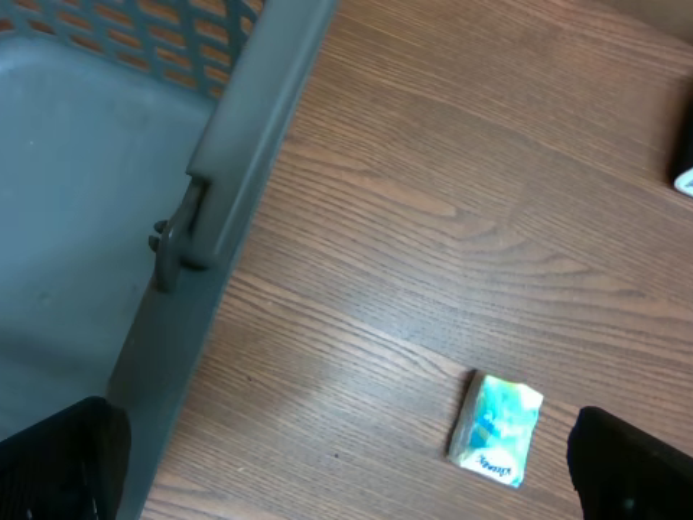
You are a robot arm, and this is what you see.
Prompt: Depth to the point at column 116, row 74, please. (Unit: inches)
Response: approx. 15.1in

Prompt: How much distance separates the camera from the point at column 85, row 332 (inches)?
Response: approx. 14.0in

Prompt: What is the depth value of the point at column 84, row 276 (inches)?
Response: approx. 14.2in

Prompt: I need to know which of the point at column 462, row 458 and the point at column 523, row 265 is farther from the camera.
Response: the point at column 523, row 265

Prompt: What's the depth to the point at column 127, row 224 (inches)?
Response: approx. 14.6in

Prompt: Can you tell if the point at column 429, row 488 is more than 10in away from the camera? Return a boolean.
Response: true

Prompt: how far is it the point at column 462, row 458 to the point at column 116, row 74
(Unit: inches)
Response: approx. 16.2in

